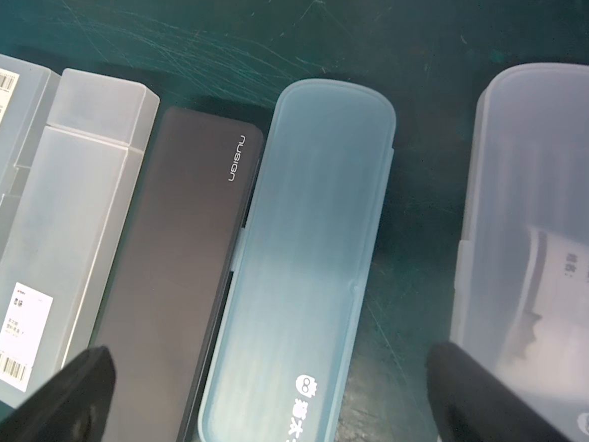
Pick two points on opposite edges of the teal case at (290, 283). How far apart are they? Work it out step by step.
Physical size ≈ 7.6 cm
Opposite edges: (234, 271), (362, 299)
Size in pixels = √((362 - 234)² + (299 - 271)²) = 131 px
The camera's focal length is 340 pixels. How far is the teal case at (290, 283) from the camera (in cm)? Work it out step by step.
Depth = focal length · physical size / size in pixels = 340 · 7.6 / 131 = 19.7 cm
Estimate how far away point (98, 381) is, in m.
0.083
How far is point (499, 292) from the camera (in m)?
0.176
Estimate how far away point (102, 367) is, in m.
0.087
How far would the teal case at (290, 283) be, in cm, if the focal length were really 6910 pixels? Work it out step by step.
Depth = focal length · physical size / size in pixels = 6910 · 7.6 / 131 = 400.9 cm
